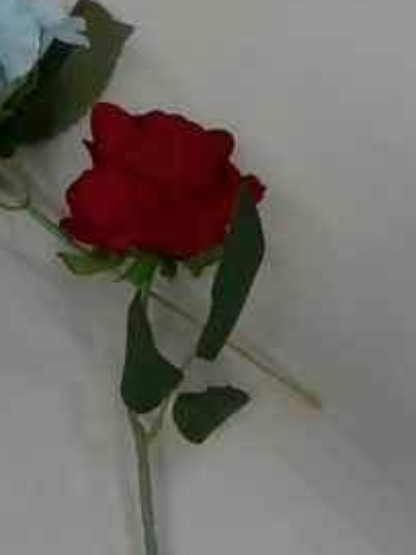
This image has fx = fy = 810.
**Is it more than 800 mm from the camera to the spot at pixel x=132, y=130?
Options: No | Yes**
No

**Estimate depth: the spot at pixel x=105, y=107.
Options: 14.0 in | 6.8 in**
14.0 in

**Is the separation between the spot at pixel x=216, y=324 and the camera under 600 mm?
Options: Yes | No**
Yes

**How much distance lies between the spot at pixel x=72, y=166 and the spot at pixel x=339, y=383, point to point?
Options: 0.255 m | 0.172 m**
0.172 m

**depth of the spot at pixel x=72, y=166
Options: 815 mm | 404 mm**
404 mm

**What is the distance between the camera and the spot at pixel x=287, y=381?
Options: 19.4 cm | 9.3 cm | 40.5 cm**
40.5 cm

